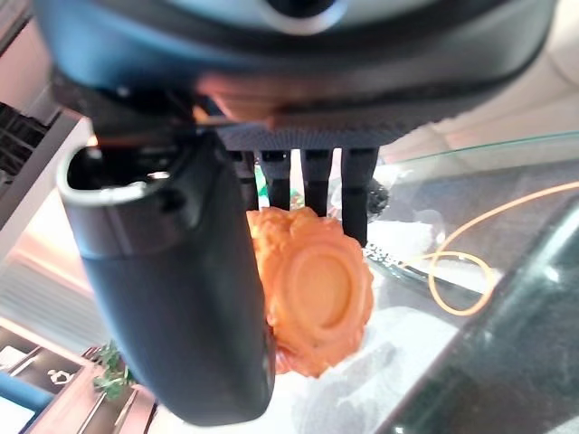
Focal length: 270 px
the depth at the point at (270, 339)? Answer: Approx. 10.2 centimetres.
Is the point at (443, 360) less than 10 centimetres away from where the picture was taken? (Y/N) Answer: N.
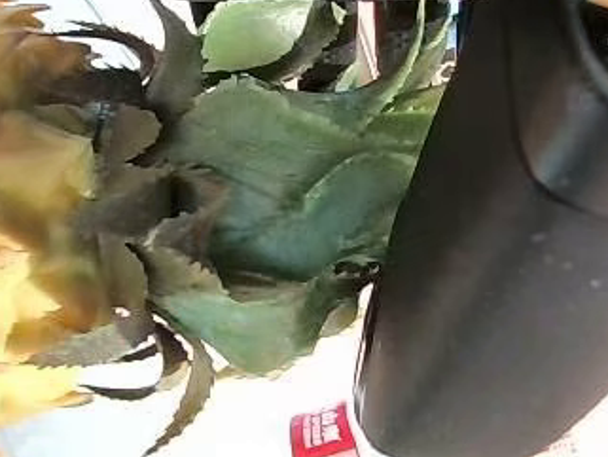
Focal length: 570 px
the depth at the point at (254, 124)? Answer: Approx. 9.1 centimetres.
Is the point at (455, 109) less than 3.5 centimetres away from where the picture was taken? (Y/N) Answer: N.
